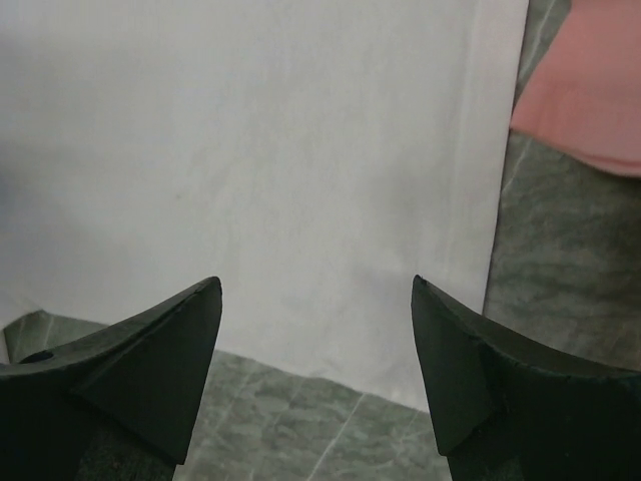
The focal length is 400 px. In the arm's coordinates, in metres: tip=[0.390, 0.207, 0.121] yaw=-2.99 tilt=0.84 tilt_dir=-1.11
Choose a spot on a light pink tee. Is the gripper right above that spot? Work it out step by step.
Light pink tee: pixel (579, 102)
Spot straight below the gripper: (376, 254)
Error right in the picture: about 0.107 m
Error up in the picture: about 0.083 m
Picture right, in the arm's axes = (cos(yaw), sin(yaw)) = (cos(-2.99), sin(-2.99)) = (-0.989, -0.151)
Picture up, in the arm's axes = (-sin(yaw), cos(yaw)) = (0.151, -0.989)
Move = error right * picture right + error up * picture up = 0.107 * (-0.989, -0.151) + 0.083 * (0.151, -0.989) = (-0.093, -0.098) m
New position = tip + move = (0.390, 0.207) + (-0.093, -0.098) = (0.297, 0.109) m
Distance to move = sqrt((-0.093)^2 + (-0.098)^2) = 0.135 m
Lined up (within 0.02 m)? 0.135 >= 0.02, so no
